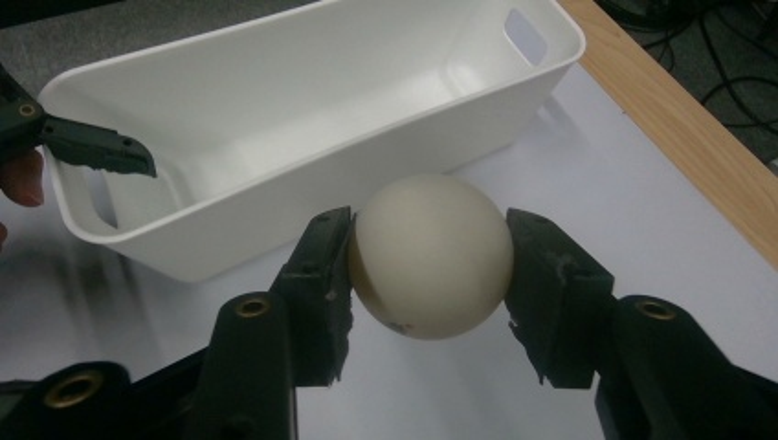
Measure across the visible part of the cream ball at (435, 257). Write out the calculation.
Real size ≈ 3.8 cm
Opposite edges: (349, 257), (512, 257)
Apparent size = 512 - 349 = 163 px
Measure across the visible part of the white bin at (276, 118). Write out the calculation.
Real size ≈ 26.5 cm
Opposite edges: (57, 195), (581, 53)
Apparent size = √((581 - 57)² + (195 - 53)²) = 543 px
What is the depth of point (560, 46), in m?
0.239
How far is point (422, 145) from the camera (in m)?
0.227
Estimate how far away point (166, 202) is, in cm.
25.3
